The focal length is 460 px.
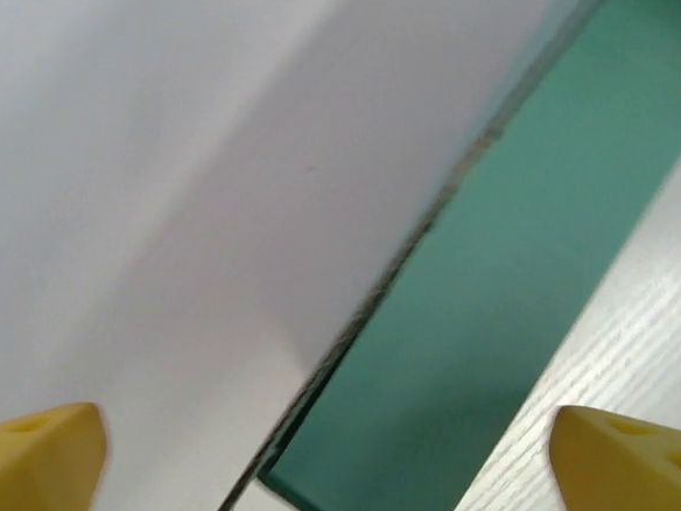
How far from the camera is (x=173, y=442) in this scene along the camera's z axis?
214 mm

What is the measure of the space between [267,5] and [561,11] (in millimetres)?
137

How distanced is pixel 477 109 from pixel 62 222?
0.208 metres

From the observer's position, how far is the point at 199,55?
22.1 cm

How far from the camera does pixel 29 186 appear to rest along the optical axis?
0.223 metres

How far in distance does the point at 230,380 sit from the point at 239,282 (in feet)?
0.152

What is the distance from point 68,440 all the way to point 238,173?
0.156 m

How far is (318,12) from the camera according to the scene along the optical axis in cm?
21.8

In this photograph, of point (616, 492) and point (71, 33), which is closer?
point (616, 492)

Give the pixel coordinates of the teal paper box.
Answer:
(483, 328)

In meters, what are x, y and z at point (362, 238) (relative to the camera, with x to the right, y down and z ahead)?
(0.010, -0.008, 0.213)

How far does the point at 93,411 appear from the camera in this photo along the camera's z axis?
88 mm

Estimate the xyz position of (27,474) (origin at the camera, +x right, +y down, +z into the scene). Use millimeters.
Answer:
(-49, 34, 69)

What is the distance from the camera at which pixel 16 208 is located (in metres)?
0.223

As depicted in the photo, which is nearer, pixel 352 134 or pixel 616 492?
pixel 616 492

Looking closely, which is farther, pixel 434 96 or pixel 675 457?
pixel 434 96

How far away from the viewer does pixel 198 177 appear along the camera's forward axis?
218 mm

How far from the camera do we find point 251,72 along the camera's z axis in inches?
8.62
